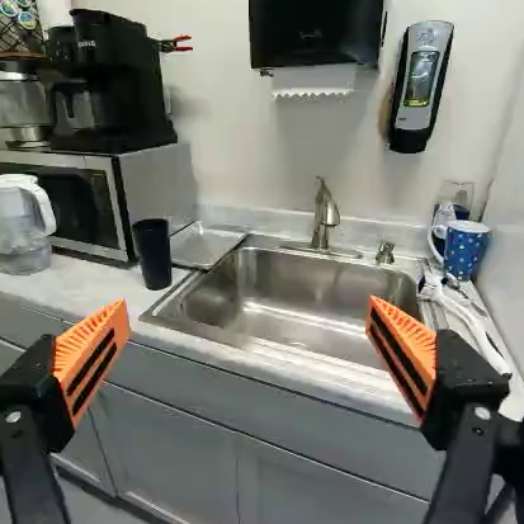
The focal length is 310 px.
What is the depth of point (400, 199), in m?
0.951
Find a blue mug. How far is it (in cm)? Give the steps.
Position in the image: (466, 242)
Endpoints: (463, 281), (469, 220)
Size in pixels = √((469 - 463)² + (281 - 220)²) = 61 px
Real size ≈ 15.8 cm
Distance = focal length × real size / size in pixels = 310 × 15.8 / 61 = 80.3 cm
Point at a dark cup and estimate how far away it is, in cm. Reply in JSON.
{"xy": [150, 231], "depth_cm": 74.4}
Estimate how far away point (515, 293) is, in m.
0.579
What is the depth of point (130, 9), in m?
1.037
